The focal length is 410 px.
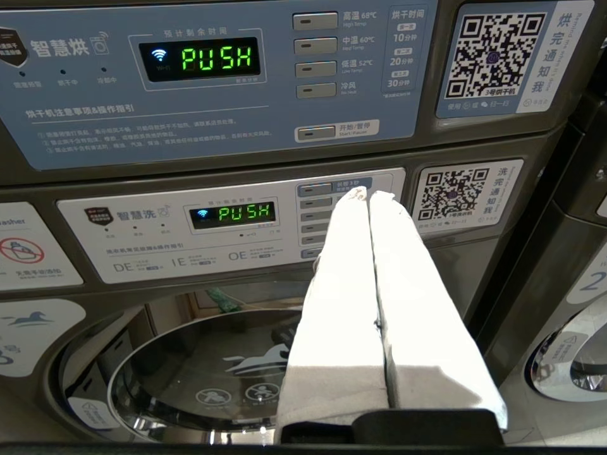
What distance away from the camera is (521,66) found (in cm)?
30.4

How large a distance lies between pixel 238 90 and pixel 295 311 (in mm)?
304

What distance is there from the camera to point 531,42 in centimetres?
29.1

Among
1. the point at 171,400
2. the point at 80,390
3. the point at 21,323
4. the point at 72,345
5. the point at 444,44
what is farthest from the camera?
the point at 171,400

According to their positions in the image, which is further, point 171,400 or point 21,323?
point 171,400

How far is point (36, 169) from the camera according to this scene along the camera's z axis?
0.31 m

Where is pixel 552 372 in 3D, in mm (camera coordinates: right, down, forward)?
(455, 266, 726)

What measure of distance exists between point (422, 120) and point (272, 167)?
124 millimetres

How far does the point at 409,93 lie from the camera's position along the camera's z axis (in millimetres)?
301

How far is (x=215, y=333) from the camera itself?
53.2 centimetres

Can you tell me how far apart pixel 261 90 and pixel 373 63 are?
0.08 meters

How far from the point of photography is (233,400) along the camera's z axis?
669 millimetres

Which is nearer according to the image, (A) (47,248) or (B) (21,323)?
(A) (47,248)

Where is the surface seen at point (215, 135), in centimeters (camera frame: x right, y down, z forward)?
(-6.2, -6.6, 30.3)

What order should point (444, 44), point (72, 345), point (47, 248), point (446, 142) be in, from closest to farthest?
1. point (444, 44)
2. point (446, 142)
3. point (47, 248)
4. point (72, 345)

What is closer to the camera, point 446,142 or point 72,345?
point 446,142

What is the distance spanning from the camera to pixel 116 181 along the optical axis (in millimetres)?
326

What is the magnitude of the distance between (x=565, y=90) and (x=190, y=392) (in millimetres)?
619

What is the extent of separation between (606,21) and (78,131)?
1.268 ft

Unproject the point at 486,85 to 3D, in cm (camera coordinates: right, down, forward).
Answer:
(14.1, -11.0, 31.2)

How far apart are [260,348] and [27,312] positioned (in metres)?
0.28

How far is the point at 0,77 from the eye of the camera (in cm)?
26.2

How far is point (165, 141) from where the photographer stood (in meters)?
0.30
